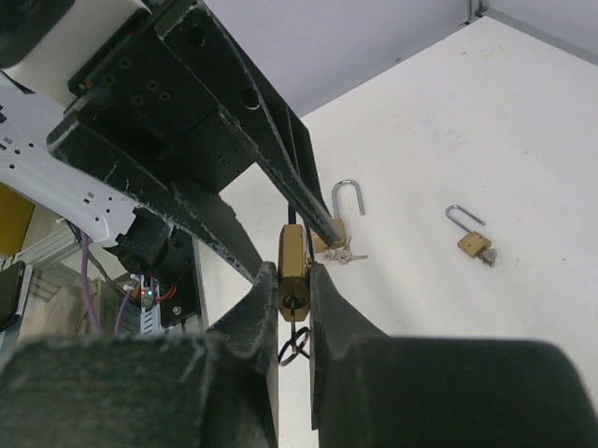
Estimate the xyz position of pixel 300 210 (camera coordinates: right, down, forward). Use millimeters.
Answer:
(0, -8, 176)

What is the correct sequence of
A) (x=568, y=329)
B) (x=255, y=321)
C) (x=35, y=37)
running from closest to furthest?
(x=255, y=321)
(x=35, y=37)
(x=568, y=329)

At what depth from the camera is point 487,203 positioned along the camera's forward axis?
1.591ft

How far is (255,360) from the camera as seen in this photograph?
4.3cm

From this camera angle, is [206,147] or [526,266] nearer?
[206,147]

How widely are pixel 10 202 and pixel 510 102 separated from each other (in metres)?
3.075

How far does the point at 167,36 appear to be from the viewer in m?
0.136

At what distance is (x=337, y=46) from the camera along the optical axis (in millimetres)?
770

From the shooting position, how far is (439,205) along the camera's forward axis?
1.680ft

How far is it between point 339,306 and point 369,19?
80.4 cm

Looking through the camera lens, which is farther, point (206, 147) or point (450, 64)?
point (450, 64)

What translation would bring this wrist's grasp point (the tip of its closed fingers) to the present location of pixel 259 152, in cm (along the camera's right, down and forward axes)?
(-1.7, -5.1, 1.6)

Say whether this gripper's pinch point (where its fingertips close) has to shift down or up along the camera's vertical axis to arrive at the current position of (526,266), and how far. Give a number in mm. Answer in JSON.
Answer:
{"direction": "down", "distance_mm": 29}

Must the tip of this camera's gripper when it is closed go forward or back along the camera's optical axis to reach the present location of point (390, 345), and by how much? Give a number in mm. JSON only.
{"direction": "back", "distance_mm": 115}

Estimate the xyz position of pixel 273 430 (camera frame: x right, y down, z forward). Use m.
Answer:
(-0.005, 0.041, 0.073)

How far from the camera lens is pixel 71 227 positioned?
2.710 feet

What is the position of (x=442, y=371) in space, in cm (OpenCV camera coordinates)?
(1.3, 1.3, 3.2)

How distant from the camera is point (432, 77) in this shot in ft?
2.229

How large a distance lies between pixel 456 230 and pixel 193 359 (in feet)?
1.630

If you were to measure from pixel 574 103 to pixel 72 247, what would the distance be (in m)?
1.011

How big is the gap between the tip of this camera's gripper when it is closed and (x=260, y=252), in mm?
448

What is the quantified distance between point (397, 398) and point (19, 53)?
0.574ft

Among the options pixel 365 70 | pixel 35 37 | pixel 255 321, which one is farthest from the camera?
pixel 365 70

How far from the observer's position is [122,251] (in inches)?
20.68

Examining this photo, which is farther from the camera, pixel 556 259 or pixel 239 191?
pixel 239 191

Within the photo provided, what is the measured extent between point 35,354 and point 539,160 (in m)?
0.587

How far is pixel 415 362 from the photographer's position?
1.29 inches
